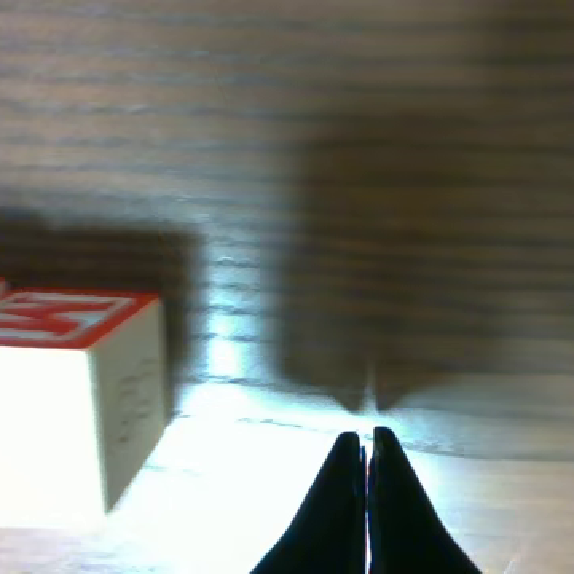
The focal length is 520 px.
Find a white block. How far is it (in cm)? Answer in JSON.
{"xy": [40, 415], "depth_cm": 7.8}
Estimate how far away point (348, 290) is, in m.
0.101
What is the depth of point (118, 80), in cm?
9.2
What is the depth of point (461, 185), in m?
0.096
